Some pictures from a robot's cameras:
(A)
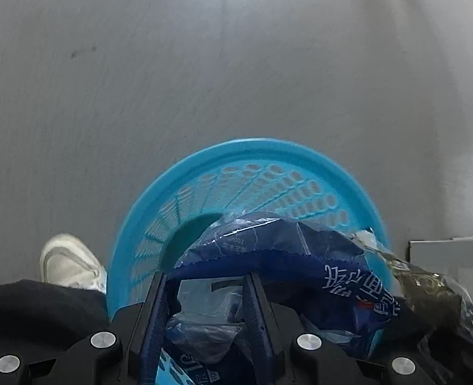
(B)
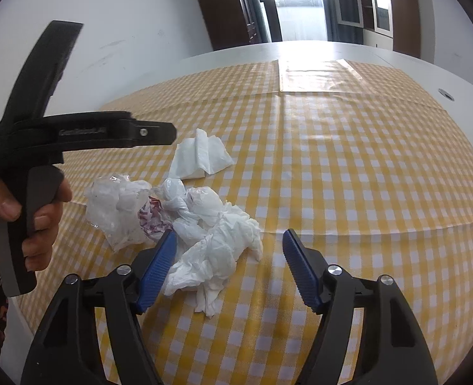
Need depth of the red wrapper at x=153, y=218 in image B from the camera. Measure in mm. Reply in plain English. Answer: The red wrapper at x=153, y=218 in image B sits about 143 millimetres away.
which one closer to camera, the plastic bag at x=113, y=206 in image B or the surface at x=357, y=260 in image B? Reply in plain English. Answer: The surface at x=357, y=260 in image B, by the look of it.
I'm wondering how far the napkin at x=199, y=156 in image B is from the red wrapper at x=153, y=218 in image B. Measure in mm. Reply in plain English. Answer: About 104 millimetres apart.
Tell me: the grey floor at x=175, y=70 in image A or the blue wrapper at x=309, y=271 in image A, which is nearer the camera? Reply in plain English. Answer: That's the blue wrapper.
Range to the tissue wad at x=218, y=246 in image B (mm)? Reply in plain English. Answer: That's 128 millimetres.
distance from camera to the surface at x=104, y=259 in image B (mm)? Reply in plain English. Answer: 179 millimetres or so.
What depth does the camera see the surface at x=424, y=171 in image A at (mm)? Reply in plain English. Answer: It's roughly 612 millimetres from the lens.
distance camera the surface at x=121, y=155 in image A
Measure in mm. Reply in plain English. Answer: Maybe 479 millimetres.
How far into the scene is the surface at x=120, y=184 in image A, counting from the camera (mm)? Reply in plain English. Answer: The surface at x=120, y=184 in image A sits about 471 millimetres away.
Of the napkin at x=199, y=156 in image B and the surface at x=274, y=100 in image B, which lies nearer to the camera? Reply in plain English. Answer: The napkin at x=199, y=156 in image B is closer.
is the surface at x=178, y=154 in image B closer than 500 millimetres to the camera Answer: Yes
